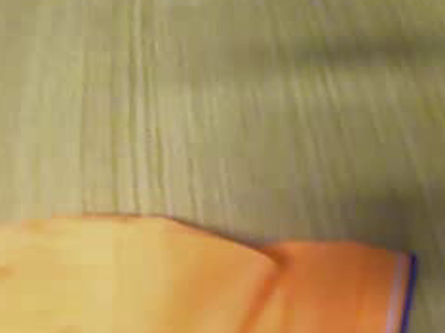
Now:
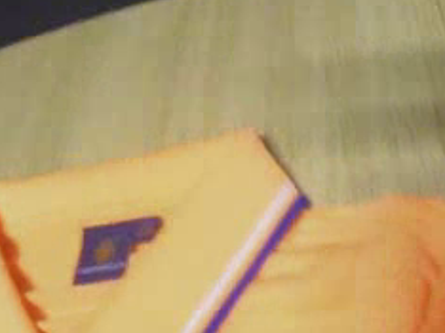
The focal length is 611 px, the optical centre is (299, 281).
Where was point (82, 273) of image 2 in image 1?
out of view
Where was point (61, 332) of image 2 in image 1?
out of view
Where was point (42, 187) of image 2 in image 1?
out of view
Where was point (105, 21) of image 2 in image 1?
out of view
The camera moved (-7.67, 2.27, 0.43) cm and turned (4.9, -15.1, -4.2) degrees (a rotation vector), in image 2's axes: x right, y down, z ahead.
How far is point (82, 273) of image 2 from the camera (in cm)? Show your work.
Match in image 1: out of view, so can't triangulate
Depth by eye ≈ 23.9 cm
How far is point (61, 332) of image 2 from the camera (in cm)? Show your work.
Match in image 1: out of view, so can't triangulate
Depth by eye ≈ 22.8 cm
